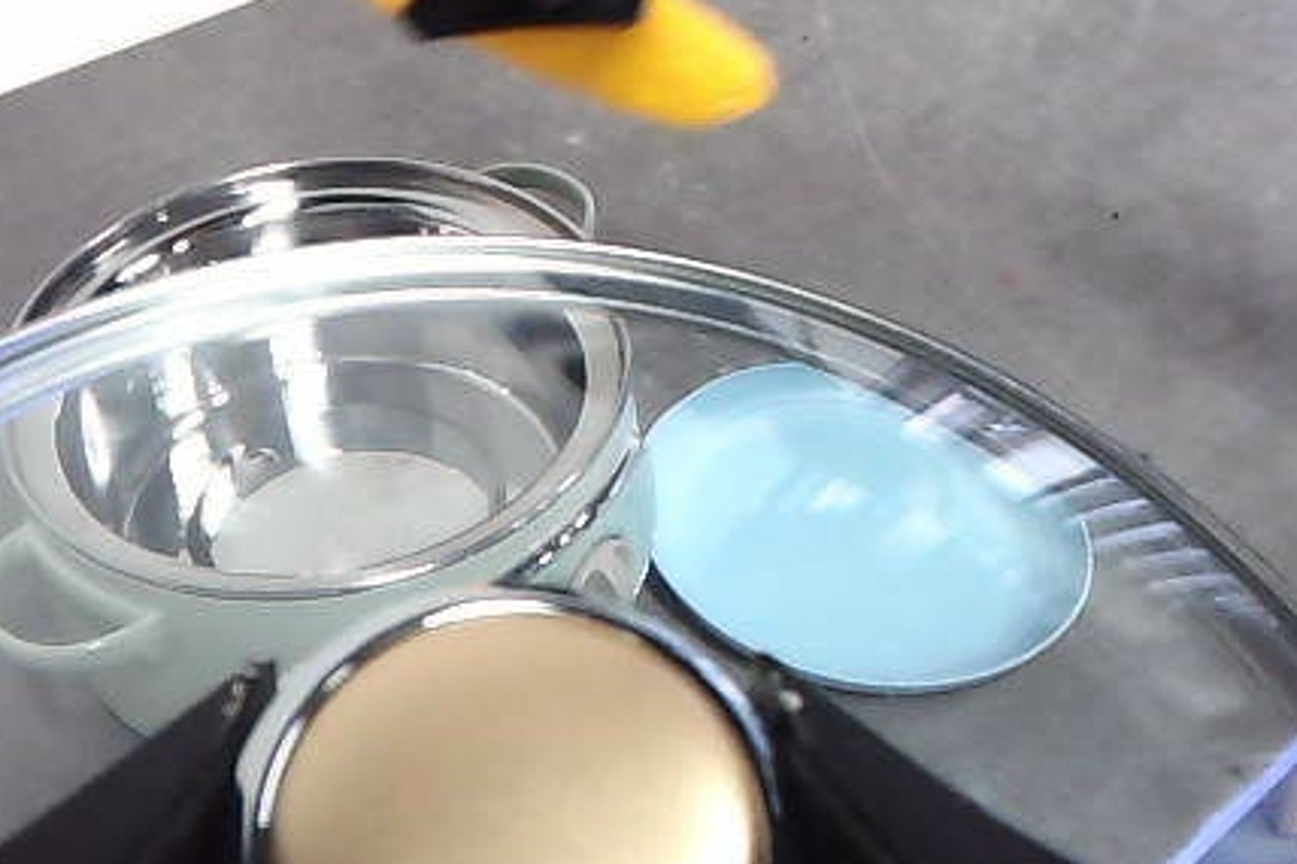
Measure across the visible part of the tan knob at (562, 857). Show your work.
Real size ≈ 3.5 cm
Endpoints: (271, 857), (768, 857)
Size in the image = 768 - 271 = 497 px
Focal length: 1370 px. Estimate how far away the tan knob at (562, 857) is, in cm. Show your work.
Depth = focal length * real size / size in the image = 1370 * 3.5 / 497 = 9.6 cm
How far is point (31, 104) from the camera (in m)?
0.889
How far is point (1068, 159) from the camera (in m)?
0.796
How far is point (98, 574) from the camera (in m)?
0.449
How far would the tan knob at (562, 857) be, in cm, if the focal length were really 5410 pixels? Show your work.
Depth = focal length * real size / size in the image = 5410 * 3.5 / 497 = 38.1 cm
